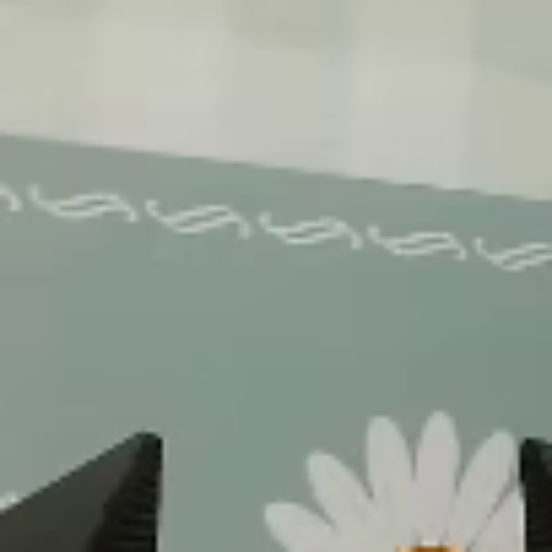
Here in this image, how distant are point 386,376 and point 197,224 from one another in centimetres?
7.5

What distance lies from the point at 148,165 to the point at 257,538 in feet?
0.385

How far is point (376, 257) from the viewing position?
404mm

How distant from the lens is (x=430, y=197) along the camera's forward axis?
16.06 inches

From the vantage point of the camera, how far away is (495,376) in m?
0.406

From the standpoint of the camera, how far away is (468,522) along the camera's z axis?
1.314 ft

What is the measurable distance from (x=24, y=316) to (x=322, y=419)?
94 mm

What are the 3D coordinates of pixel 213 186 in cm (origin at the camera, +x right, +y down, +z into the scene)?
(-1.9, -2.7, 40.0)

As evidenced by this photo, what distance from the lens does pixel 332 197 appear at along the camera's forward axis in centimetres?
40.4

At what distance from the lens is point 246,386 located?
1.298 ft

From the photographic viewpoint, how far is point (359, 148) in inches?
15.99

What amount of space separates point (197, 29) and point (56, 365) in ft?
0.364

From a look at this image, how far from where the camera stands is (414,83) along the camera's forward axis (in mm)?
410

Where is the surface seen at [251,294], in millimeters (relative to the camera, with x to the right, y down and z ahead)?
(-7, 6, 398)

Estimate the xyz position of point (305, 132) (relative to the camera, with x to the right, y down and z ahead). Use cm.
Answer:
(0.9, -4.5, 40.5)

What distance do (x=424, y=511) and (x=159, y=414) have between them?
8.7 centimetres

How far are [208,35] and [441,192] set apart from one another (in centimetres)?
8.7

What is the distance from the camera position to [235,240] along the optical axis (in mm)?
399
